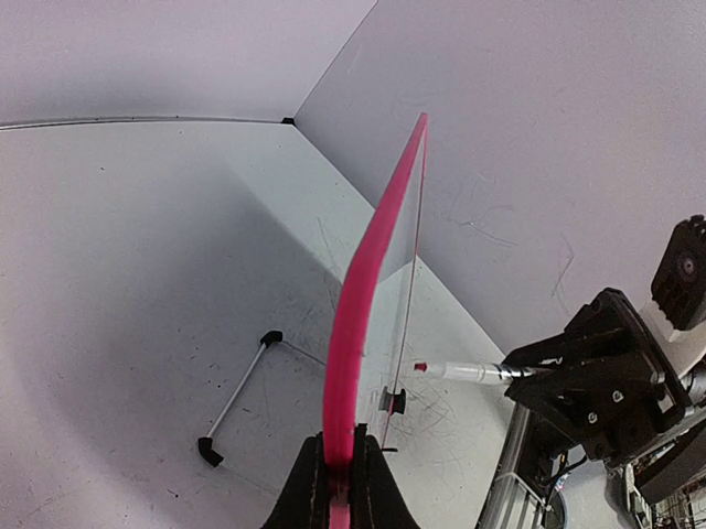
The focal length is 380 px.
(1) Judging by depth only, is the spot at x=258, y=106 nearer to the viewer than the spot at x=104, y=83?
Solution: No
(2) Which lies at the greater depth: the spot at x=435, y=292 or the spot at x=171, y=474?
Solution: The spot at x=435, y=292
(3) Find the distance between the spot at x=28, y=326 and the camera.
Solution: 227 mm
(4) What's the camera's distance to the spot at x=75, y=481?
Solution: 182 mm
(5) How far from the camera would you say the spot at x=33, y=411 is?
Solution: 192 mm
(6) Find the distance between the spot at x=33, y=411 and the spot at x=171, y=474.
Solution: 115 mm
